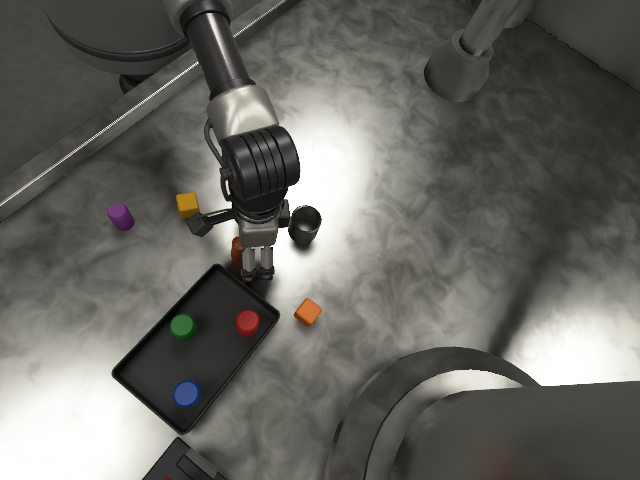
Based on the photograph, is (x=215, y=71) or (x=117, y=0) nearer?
(x=215, y=71)

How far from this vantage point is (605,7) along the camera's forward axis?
97.9cm

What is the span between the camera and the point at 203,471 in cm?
47.9

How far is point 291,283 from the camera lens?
0.678 m

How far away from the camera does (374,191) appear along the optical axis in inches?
30.82

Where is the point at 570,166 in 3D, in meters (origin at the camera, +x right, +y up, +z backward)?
(0.586, 0.172, -0.912)

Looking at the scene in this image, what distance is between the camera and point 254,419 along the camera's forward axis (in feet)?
1.923

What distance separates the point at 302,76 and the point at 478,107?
425 mm

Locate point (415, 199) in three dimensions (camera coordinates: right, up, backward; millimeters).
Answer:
(195, 83, -794)

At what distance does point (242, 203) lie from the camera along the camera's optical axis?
47.4cm

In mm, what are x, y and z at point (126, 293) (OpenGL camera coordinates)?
(-308, -85, -621)

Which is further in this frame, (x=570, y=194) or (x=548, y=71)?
(x=548, y=71)

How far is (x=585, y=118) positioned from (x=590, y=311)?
517 mm

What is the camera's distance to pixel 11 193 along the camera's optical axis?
0.612 meters

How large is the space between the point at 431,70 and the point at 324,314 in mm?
622

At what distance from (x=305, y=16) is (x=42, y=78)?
4.871 ft

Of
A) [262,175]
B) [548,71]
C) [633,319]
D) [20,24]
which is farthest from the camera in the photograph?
[20,24]

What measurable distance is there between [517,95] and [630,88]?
0.375 meters

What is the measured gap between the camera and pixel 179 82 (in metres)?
0.768

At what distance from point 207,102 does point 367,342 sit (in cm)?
56.3

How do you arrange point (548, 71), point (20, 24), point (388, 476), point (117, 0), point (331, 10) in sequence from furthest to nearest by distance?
point (20, 24)
point (548, 71)
point (331, 10)
point (117, 0)
point (388, 476)

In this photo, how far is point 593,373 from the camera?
72.0 centimetres
